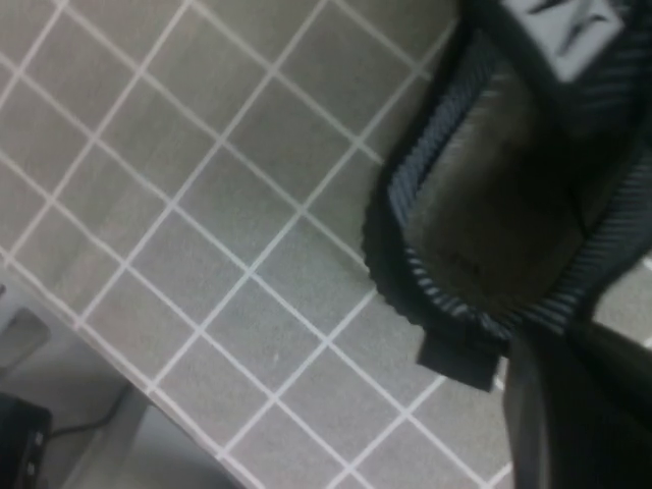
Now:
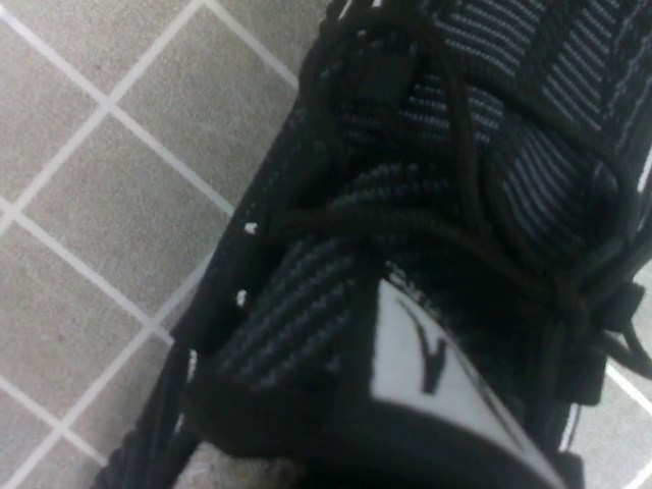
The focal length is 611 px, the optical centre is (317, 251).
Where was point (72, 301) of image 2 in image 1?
[369, 53]
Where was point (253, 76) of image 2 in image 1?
out of view
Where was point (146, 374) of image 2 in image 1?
[416, 105]
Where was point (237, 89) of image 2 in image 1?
out of view
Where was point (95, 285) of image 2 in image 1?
[384, 41]
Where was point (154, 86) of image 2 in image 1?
out of view
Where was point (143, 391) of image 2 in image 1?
[413, 117]
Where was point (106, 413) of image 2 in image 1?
[389, 132]
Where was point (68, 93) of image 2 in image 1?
out of view
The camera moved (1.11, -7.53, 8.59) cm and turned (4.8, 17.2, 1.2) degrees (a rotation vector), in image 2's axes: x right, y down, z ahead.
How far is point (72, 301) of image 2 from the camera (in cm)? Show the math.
Match in image 1: (369, 53)
Lens distortion: small
With the camera's turn undone = (369, 53) rotated by (-4.8, -17.2, -1.2) degrees = (181, 106)
Shift in y = 106 − 301 = -195 px
Pixels from centre = 106 − 251 = -145 px
Depth = (focal length × move down − pixels from centre × move ahead) ÷ shift = (611 × (-7.53) − (-145) × 8.59) ÷ (-195) = (-4600.83 − (-1245.55)) ÷ (-195) = -3355.28 ÷ (-195) = 17.2 cm
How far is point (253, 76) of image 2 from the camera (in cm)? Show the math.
Match in image 1: out of view, so can't triangulate
Depth by eye ≈ 17.5 cm
